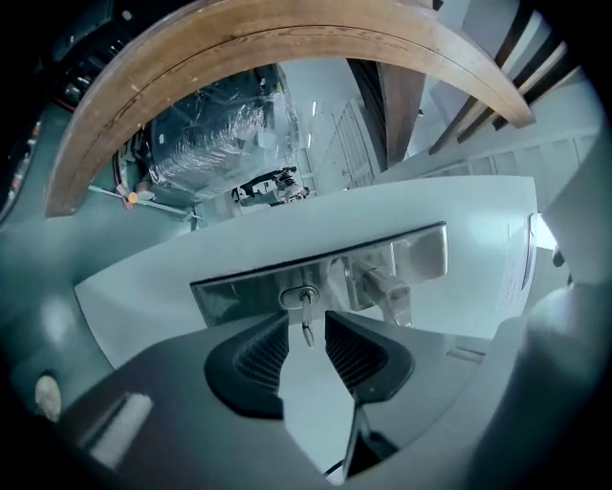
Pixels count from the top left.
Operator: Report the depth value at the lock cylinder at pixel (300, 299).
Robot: about 14.4 centimetres
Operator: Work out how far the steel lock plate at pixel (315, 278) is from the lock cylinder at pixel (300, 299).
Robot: about 2.8 centimetres
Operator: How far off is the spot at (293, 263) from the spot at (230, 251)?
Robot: about 6.7 centimetres
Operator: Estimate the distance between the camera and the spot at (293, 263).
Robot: about 14.1 centimetres
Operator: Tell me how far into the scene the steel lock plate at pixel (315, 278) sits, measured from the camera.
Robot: about 13.9 centimetres
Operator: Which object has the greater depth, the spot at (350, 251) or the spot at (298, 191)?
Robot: the spot at (298, 191)
